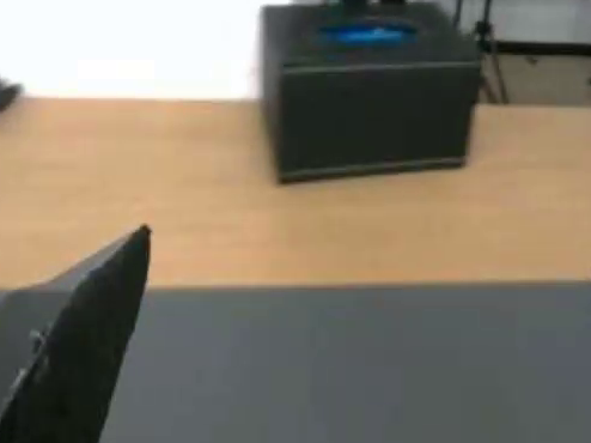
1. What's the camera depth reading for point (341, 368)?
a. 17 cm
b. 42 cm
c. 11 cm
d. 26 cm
b
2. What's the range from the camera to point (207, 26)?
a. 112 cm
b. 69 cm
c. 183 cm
b
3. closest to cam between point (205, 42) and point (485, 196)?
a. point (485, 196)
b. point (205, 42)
a
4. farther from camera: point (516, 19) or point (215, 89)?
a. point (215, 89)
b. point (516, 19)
b
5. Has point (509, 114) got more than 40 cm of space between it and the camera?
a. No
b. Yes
b
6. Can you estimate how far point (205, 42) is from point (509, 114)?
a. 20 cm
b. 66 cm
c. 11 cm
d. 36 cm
d
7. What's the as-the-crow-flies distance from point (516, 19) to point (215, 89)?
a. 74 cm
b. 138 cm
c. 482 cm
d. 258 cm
d
